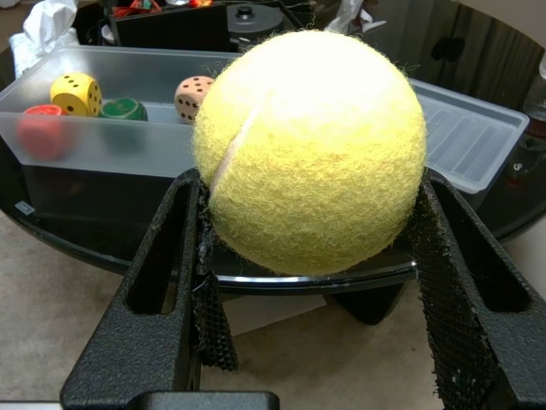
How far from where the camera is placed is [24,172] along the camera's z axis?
0.51 metres

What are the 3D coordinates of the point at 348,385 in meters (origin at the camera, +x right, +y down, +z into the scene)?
(0.123, 0.294, 0.744)

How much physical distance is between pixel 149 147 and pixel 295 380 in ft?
1.58

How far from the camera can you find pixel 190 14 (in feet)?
2.07

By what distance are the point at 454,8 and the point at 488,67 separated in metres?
0.25

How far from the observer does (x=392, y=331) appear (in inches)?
32.00

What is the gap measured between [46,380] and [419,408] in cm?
61.7

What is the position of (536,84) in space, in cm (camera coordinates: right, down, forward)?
(39.6, -18.2, 66.7)

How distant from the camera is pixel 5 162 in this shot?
521 millimetres

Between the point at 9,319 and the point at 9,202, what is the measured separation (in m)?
0.48

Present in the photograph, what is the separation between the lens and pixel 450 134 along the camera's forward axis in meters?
0.56

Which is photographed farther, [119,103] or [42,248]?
[42,248]

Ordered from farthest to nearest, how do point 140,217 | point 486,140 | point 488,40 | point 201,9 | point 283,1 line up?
point 283,1 → point 488,40 → point 201,9 → point 486,140 → point 140,217

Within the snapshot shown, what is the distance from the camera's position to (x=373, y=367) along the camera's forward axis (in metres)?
0.77

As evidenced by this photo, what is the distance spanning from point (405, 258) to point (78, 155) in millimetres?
362

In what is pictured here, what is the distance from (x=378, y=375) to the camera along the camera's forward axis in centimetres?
75.5

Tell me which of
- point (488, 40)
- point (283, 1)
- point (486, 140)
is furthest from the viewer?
point (283, 1)

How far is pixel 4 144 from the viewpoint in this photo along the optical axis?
0.55 m

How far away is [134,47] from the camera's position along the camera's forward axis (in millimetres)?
627

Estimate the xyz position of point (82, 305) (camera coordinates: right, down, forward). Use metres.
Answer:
(-0.369, 0.192, 0.860)

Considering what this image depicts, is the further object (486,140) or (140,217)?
(486,140)

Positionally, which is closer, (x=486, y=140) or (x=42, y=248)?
(x=486, y=140)

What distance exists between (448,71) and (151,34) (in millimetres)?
461
